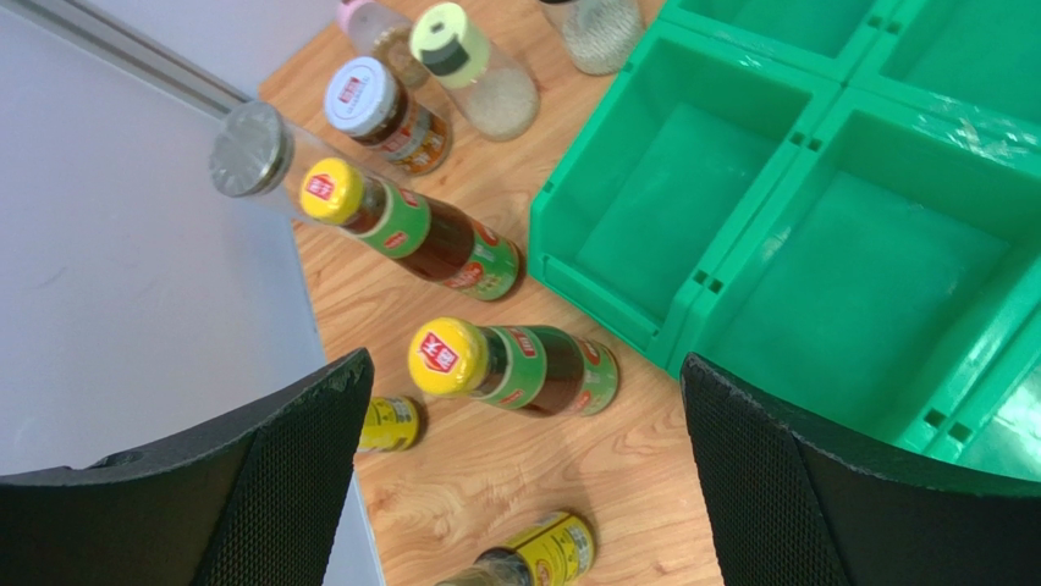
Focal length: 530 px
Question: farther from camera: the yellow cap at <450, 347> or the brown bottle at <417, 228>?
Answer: brown bottle

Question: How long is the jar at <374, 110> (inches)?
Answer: 4.2

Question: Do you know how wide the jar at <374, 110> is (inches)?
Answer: 2.1

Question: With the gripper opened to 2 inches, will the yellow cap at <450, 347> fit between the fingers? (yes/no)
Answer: yes

